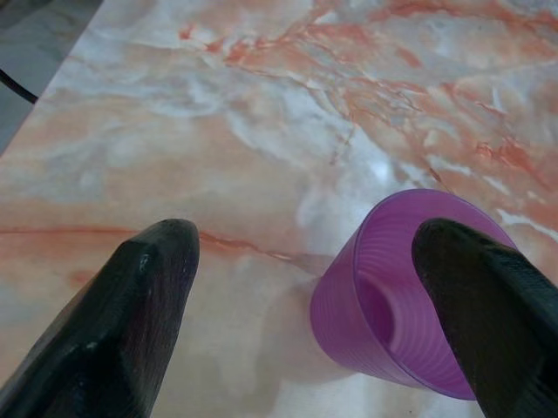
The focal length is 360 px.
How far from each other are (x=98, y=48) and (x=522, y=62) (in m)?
0.41

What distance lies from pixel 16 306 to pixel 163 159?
10.7 cm

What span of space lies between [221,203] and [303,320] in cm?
8.3

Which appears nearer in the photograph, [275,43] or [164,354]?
[164,354]

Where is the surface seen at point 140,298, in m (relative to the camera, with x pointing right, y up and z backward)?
(-0.025, -0.016, -0.063)

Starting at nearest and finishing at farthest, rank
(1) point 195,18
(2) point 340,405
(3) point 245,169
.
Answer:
(2) point 340,405 → (3) point 245,169 → (1) point 195,18

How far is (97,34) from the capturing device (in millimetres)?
254

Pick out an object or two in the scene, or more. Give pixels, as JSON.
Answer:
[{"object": "cup", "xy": [402, 296]}]

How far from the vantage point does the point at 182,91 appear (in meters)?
0.25

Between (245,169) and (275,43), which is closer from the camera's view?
(245,169)

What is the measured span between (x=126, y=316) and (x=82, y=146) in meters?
0.18

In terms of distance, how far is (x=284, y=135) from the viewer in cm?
25.1

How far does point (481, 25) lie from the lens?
39.3cm

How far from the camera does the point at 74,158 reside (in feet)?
0.67

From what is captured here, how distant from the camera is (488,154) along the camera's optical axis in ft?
0.96

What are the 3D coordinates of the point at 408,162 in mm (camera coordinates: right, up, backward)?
(98, 36, -268)

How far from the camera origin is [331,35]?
31.8 centimetres

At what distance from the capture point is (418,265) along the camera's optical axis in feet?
0.35
